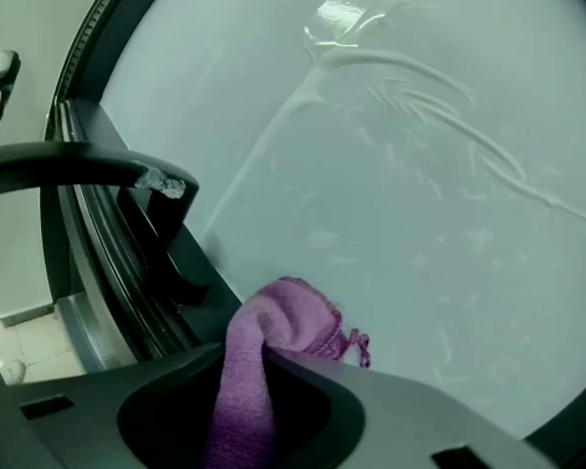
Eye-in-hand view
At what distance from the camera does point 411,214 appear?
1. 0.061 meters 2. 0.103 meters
2
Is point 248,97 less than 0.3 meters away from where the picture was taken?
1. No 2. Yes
2
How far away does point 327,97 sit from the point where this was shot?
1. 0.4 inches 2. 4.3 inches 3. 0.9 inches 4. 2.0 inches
2
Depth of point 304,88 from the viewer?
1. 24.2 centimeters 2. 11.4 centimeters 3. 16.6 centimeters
2
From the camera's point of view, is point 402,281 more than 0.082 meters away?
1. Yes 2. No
1
